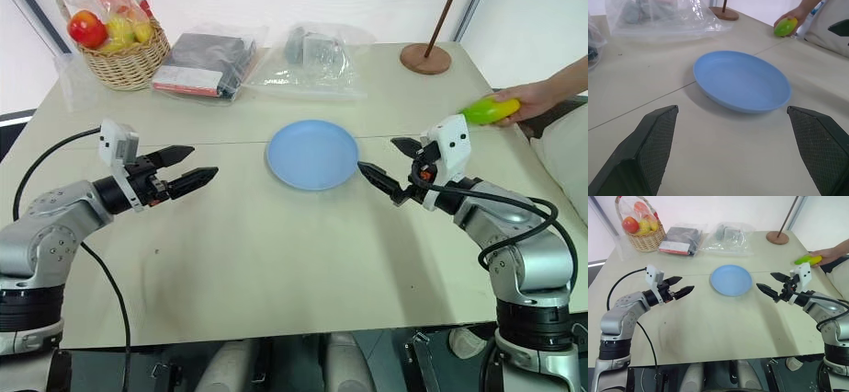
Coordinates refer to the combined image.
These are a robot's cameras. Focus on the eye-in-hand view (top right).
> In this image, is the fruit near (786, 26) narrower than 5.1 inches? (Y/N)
Y.
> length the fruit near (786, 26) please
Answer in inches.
3.8
